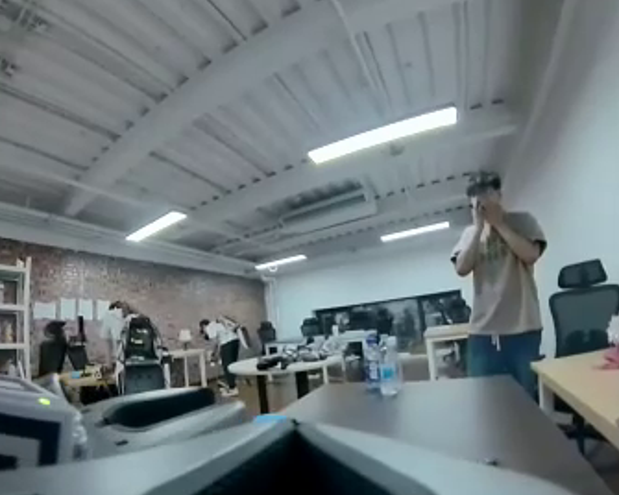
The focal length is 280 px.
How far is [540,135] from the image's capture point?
7.622 feet

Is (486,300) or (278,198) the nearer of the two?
(486,300)

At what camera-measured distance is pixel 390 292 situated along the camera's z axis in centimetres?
470.9

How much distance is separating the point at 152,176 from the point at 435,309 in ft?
15.947

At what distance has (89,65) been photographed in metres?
1.637

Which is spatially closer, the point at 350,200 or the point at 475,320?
the point at 475,320

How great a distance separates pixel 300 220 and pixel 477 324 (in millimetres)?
3475

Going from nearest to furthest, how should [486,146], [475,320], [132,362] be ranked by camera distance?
[475,320] → [132,362] → [486,146]

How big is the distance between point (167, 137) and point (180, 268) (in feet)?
11.503

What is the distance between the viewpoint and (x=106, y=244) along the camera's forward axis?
3796 millimetres

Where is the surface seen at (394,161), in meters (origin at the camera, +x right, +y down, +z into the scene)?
(1.022, -1.050, 3.275)

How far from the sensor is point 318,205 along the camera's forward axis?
4414 millimetres

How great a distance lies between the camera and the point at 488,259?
4.637 ft

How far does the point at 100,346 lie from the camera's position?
3.370 m

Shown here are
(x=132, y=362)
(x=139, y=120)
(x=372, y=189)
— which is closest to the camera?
(x=132, y=362)

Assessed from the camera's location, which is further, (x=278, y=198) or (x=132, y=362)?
(x=278, y=198)

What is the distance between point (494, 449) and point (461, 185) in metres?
4.629

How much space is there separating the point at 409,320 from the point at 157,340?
4.186 meters

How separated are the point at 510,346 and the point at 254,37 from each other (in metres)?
2.552

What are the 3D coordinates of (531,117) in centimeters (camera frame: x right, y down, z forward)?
(217.3, -133.9, 225.3)

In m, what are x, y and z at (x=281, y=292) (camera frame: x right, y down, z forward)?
(-0.549, 0.891, 5.412)

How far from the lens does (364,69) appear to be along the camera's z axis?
5.672 ft

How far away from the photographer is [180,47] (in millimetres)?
1746
